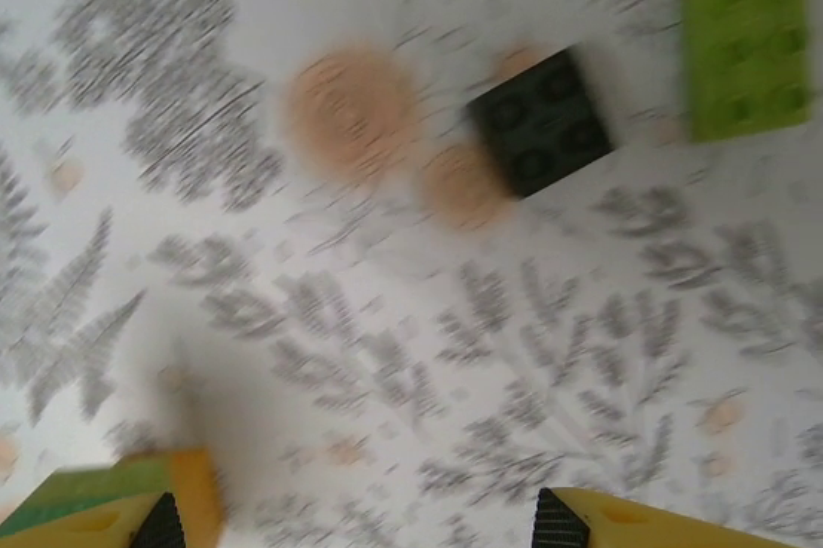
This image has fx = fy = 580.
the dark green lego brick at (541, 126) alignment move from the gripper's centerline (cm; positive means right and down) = 5, -5
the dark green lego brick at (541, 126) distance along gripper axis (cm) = 10
